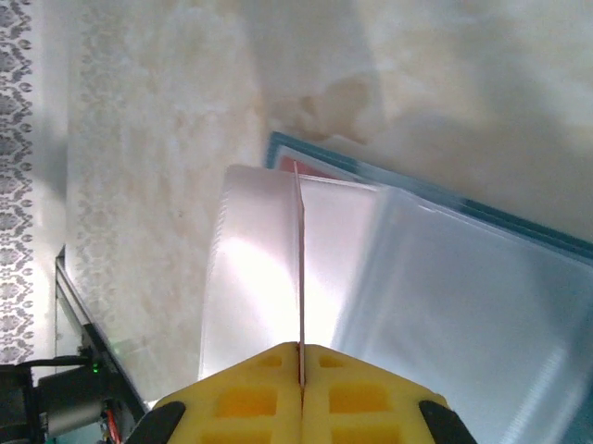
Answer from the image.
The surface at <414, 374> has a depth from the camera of 13 centimetres.
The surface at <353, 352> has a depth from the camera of 15 centimetres.
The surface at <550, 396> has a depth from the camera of 10 centimetres.
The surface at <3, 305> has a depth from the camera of 60 centimetres.
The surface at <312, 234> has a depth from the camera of 16 centimetres.
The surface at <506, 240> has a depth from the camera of 11 centimetres.
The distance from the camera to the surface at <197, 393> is 7 centimetres.
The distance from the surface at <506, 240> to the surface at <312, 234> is 8 centimetres.
